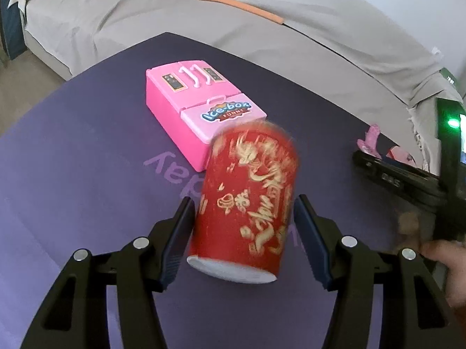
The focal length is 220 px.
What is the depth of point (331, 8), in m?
0.684
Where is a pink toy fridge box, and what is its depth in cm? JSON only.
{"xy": [198, 108], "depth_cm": 17.3}
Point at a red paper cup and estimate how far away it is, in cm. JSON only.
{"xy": [249, 202], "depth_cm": 10.0}
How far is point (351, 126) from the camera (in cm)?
34.0
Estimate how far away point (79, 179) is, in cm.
13.9
